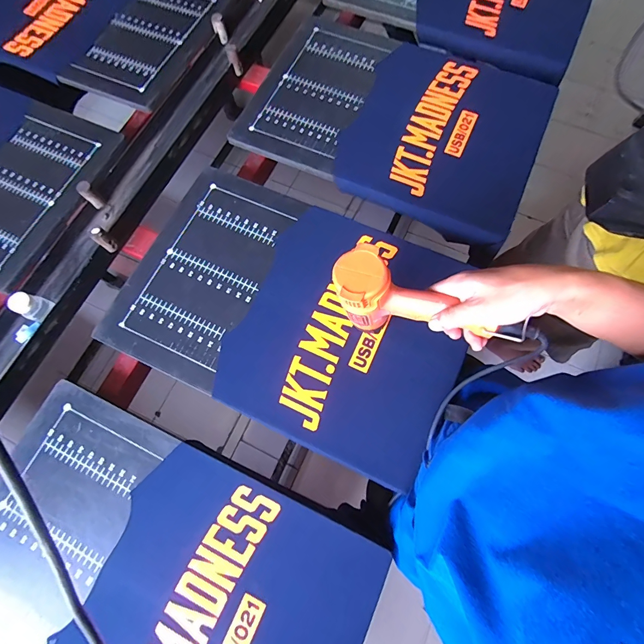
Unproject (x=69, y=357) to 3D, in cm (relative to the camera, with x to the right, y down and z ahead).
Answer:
(-115.4, 16.3, 159.2)

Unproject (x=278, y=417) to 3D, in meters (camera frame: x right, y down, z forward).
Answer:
(-0.070, 0.154, 0.561)

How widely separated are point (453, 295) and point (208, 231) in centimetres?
48.6

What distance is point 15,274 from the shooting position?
0.66 meters

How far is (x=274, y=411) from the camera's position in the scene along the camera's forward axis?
0.56 meters

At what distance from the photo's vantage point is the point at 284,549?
50.9 centimetres

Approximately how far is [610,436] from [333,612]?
0.44 m

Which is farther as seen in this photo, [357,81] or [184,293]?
[357,81]

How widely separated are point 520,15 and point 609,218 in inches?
24.47

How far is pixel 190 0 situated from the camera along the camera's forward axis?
2.946 feet

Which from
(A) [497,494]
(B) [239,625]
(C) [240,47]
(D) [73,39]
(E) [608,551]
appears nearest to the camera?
(E) [608,551]

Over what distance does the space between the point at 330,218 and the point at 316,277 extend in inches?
4.77

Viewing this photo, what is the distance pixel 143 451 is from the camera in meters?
0.56

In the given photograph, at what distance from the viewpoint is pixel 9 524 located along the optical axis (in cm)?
53.0

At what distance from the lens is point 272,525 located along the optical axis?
1.701 feet

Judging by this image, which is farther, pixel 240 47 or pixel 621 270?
pixel 240 47

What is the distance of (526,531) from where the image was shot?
0.929ft

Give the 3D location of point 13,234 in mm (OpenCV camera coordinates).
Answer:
(-607, -171, 687)

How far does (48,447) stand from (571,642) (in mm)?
682

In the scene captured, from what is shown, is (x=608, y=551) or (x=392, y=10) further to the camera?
(x=392, y=10)

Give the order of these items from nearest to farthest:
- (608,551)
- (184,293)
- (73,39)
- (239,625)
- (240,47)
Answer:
(608,551) → (239,625) → (184,293) → (240,47) → (73,39)

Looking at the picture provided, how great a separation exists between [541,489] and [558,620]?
0.10 metres

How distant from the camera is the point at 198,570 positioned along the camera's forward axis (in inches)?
19.82
